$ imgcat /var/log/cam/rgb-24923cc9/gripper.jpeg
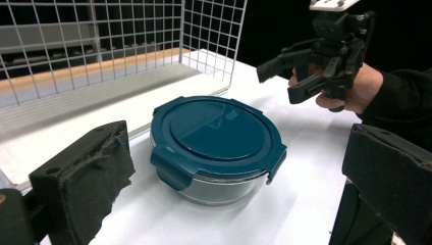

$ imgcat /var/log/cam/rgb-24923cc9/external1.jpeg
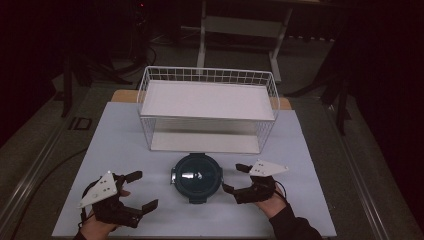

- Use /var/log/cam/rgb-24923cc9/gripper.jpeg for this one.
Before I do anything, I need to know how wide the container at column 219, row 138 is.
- Approximately 0.142 m.
